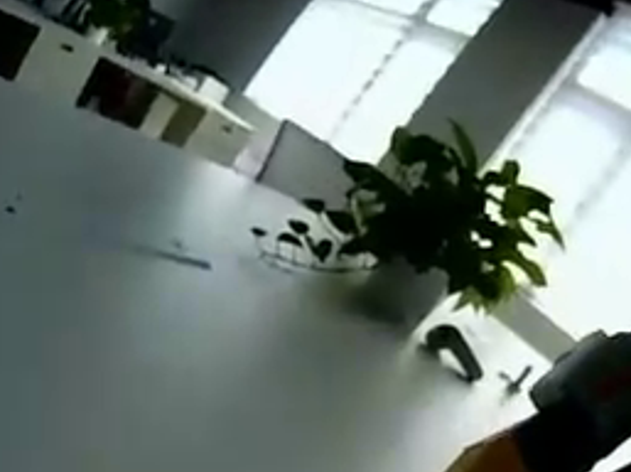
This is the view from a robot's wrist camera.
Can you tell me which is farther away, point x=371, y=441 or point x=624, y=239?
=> Point x=624, y=239 is further.
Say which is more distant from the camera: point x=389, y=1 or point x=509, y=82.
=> Point x=389, y=1 sits farther back.
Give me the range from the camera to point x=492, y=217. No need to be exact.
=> 0.9 m, roughly.
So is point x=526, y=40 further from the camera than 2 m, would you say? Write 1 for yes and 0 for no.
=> 1
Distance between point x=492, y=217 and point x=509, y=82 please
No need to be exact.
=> The distance is about 2.2 m.
